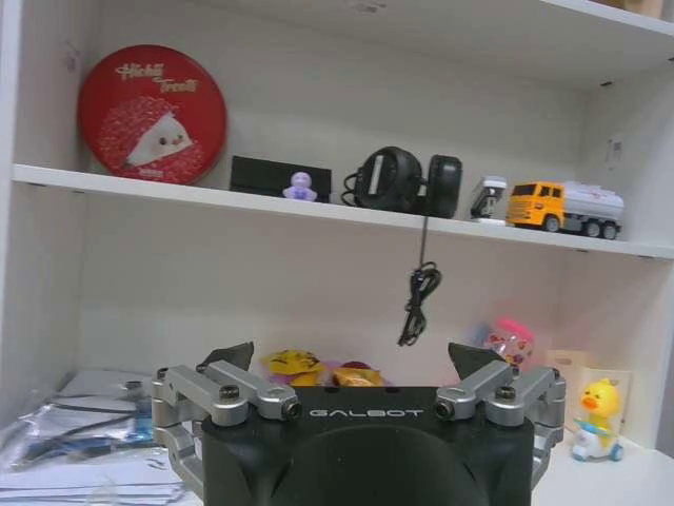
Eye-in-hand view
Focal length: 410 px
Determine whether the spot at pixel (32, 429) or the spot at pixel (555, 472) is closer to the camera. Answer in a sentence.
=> Of the spot at pixel (32, 429) and the spot at pixel (555, 472), the camera is closer to the spot at pixel (32, 429).
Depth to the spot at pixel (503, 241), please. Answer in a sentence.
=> Seen from the camera, the spot at pixel (503, 241) lies at a depth of 86.7 cm.
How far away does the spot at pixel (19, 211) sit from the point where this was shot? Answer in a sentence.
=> The estimated depth of the spot at pixel (19, 211) from the camera is 47.9 cm.
